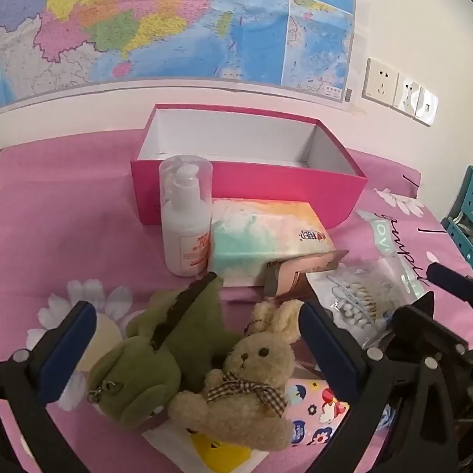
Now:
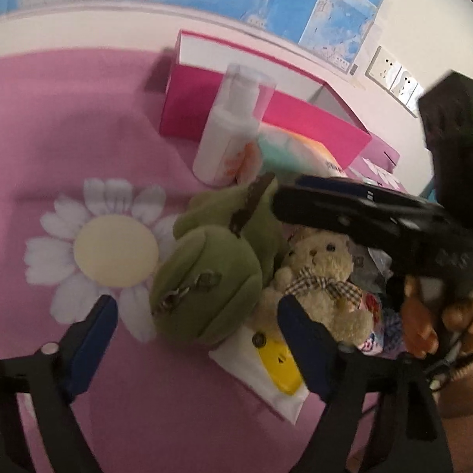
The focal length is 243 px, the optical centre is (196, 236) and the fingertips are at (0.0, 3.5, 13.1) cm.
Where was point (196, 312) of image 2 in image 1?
[111, 407]
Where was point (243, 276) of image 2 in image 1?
[141, 387]
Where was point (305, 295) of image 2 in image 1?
[226, 399]
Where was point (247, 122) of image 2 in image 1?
[193, 219]
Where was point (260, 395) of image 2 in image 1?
[187, 471]
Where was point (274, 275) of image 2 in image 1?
[206, 376]
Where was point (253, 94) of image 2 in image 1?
[193, 190]
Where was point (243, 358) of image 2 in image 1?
[173, 441]
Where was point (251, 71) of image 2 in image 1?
[186, 166]
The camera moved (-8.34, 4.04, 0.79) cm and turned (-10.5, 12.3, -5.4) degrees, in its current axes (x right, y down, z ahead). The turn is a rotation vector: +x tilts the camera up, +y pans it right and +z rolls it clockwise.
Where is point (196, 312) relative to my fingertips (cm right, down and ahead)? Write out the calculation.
In image 1: (111, 407)
Lens distortion: too large to triangulate
Depth ≈ 10.5 cm
Right of the camera = (x - centre x) · depth / focal length = (196 - 196) · 10.5 / 243 = 0.0 cm
Down from the camera = (y - centre y) · depth / focal length = (312 - 236) · 10.5 / 243 = 3.3 cm
From the fingertips = (right, down, depth) - fingertips = (0.0, 3.3, 10.5) - (0.0, 3.5, 13.1) = (0.0, -0.2, -2.6) cm
Is that point where the fingertips would close? yes
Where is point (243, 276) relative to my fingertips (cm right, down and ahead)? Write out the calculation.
In image 1: (141, 387)
Lens distortion: large, but it mostly cancels out here
Corrected for the turn = (141, 387) rotated by (10.5, -12.3, 5.4) degrees = (78, 332)
Parallax in x = 78 - 243 = -165 px
Pixels from centre = 78 - 196 = -118 px
Depth = (focal length · move right - pixels from centre · move ahead) / parallax = (243 · (-8.34) - (-118) · 0.79) / (-165) = (-2026.62 - (-93.22)) / (-165) = -1933.4 / (-165) = 11.7 cm
Right of the camera = (x - centre x) · depth / focal length = (243 - 196) · 11.7 / 243 = 2.3 cm
Down from the camera = (y - centre y) · depth / focal length = (276 - 236) · 11.7 / 243 = 1.9 cm
From the fingertips = (right, down, depth) - fingertips = (2.3, 1.9, 11.7) - (0.0, 3.5, 13.1) = (2.3, -1.6, -1.4) cm
Is that point where the fingertips would close? maybe
